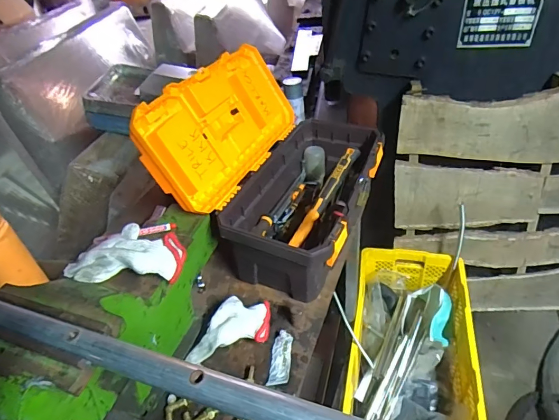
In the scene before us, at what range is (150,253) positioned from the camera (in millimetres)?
586

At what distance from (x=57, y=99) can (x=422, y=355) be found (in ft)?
6.671

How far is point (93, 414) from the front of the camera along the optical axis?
0.517 metres

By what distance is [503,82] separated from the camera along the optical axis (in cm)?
120.2

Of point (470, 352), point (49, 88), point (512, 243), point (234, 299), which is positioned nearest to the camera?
point (234, 299)

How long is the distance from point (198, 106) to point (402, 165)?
758mm

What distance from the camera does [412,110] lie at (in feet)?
3.944

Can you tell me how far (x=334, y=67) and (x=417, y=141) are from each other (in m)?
0.343

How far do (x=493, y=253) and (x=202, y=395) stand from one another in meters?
1.328

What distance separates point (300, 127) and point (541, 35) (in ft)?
2.410

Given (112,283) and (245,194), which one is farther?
(245,194)

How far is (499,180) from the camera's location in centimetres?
127.6

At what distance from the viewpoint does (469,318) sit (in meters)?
1.177

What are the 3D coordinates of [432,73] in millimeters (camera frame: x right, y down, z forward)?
(458, -407, 1198)

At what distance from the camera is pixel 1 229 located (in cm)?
64.1

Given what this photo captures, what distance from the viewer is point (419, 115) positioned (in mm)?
1205

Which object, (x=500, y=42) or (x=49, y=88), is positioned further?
(x=49, y=88)

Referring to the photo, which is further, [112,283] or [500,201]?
[500,201]

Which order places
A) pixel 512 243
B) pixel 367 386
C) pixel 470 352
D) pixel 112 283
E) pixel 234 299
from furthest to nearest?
pixel 512 243 → pixel 367 386 → pixel 470 352 → pixel 234 299 → pixel 112 283

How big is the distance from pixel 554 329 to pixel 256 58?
142.8 centimetres

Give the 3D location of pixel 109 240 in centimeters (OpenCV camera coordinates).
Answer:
(-25.4, 4.6, 59.9)

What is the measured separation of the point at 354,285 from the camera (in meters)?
1.160

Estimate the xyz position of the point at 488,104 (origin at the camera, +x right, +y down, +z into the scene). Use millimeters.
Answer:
(606, -306, 1162)
